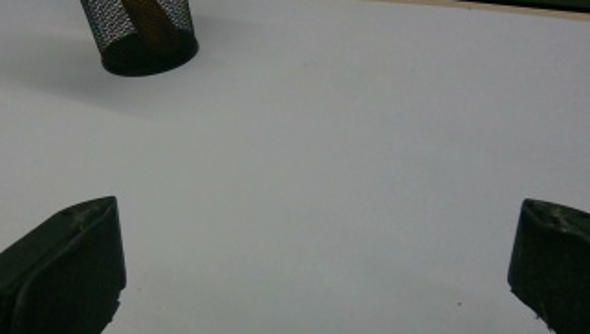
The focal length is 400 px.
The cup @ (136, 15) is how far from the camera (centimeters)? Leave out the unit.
28.9

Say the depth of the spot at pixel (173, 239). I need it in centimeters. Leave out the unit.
18.6

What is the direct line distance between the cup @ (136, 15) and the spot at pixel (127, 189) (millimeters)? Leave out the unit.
145

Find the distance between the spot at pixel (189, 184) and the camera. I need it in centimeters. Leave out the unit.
21.6

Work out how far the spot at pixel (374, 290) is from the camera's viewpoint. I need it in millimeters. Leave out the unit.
162

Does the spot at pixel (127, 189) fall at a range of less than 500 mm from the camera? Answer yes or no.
Yes

